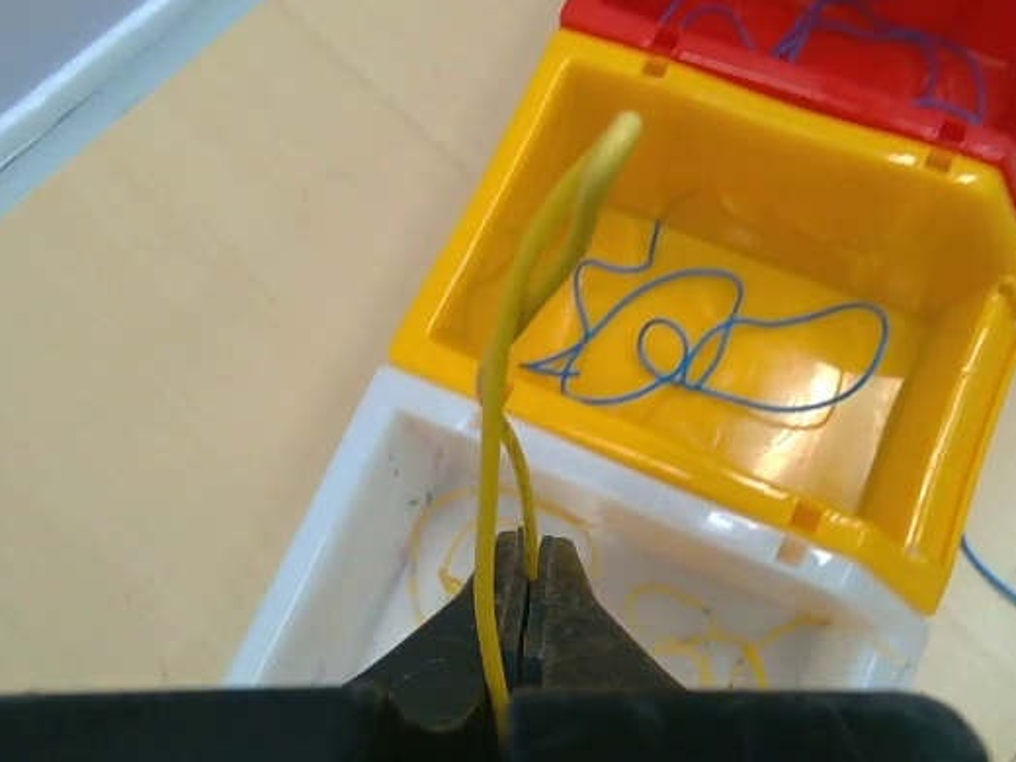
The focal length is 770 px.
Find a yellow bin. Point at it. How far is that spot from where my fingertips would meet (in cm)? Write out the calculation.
Where the fingertips would meet: at (536, 547), depth ~ 14.9 cm
Yellow bin: at (759, 213), depth ~ 26.5 cm
Ahead = object depth - fingertip depth = 26.5 - 14.9 = 11.6 cm
Right of the fingertips ~ 7.3 cm
Down from the fingertips ~ -10.3 cm
Total distance = sqrt(ahead**2 + right**2 + down**2) = sqrt(11.6**2 + 7.3**2 + (-10.3)**2) = 17.1 cm
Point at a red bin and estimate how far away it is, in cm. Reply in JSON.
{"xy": [993, 73], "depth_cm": 30.4}
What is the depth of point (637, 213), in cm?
29.5
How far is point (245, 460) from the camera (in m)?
0.29
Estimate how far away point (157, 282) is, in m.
0.31
